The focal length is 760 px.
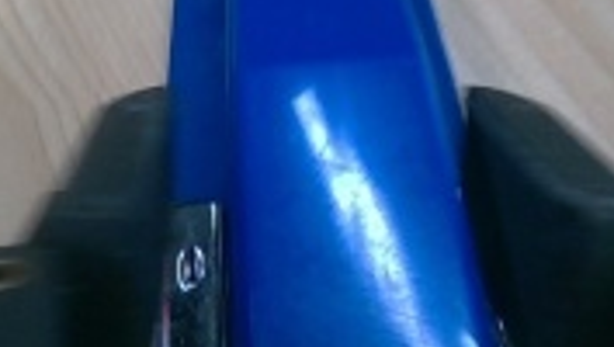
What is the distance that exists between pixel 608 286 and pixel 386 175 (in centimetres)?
2.3

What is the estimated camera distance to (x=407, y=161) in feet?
0.264

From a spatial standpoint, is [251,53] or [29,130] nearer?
[251,53]

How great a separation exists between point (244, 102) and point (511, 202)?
0.031m

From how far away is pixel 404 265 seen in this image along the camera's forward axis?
0.075 metres

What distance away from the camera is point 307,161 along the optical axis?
0.090 meters

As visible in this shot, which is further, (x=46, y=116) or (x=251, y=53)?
(x=46, y=116)

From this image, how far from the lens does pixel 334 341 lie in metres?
0.073

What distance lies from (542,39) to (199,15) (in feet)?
0.233

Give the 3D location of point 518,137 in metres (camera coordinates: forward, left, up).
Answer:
(0.085, -0.023, 0.004)

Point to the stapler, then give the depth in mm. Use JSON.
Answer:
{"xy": [341, 178], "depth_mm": 87}

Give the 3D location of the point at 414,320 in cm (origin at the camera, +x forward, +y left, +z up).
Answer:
(7.3, -1.0, -1.4)

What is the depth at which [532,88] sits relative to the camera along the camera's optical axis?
0.496 feet

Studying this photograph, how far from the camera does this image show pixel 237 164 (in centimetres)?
8.3

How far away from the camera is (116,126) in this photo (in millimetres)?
87

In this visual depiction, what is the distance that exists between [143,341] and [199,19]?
75mm

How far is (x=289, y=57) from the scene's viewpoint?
86 millimetres

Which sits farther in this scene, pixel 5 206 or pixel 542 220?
pixel 5 206
